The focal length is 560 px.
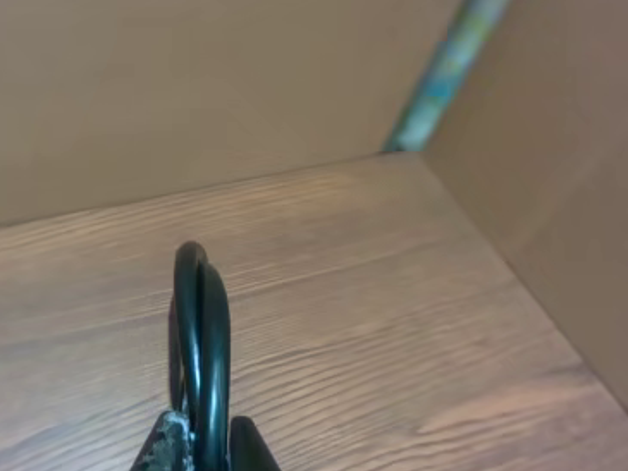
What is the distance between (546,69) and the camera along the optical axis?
27.84 inches

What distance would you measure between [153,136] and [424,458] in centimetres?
45.6

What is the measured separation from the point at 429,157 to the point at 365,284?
283 millimetres

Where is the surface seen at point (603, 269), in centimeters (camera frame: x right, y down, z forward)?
(32.5, 3.9, 69.8)

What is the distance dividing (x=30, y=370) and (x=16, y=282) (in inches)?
4.30

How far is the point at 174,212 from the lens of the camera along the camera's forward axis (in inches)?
27.65

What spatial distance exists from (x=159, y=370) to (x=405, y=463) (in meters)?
0.27

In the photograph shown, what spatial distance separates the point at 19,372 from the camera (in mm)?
519

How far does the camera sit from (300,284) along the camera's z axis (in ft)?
2.26

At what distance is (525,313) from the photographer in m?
0.76

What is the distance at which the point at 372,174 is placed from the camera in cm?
85.2

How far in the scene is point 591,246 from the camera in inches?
27.74

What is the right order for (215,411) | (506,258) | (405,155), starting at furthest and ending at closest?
(405,155) > (506,258) > (215,411)

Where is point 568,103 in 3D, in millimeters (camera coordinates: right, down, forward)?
(286, -151, 691)

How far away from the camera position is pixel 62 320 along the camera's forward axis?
0.57m

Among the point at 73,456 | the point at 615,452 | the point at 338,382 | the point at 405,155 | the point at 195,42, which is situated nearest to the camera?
the point at 73,456

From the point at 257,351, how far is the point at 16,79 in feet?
1.22

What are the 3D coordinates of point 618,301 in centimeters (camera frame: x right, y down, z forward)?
(33.8, 7.5, 69.0)

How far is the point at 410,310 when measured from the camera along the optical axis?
0.71 metres

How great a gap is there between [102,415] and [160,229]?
0.804 feet

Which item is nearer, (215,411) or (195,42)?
(215,411)

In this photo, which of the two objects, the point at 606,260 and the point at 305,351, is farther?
the point at 606,260

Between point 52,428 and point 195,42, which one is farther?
point 195,42
